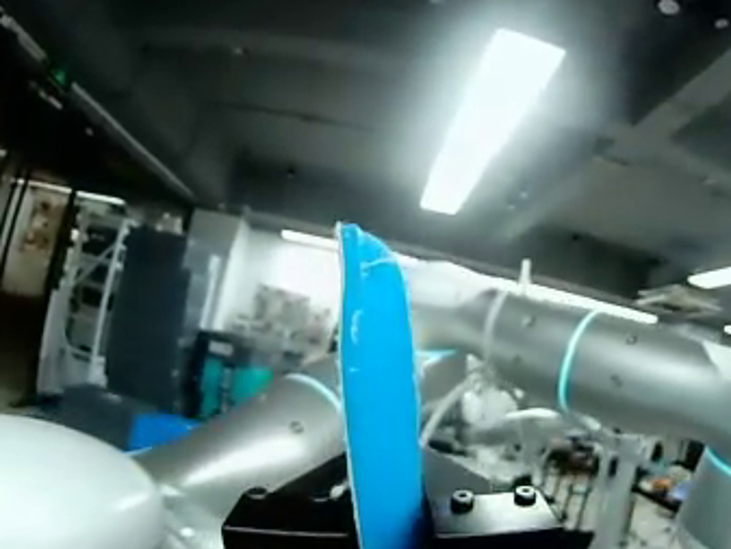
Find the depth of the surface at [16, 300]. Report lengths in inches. 135.0in
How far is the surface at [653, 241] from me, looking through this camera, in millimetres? 3459mm
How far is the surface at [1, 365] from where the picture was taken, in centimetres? 322.4cm
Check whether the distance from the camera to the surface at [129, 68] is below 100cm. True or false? False
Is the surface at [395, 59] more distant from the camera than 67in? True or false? True
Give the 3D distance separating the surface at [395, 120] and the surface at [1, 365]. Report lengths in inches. 160.9in
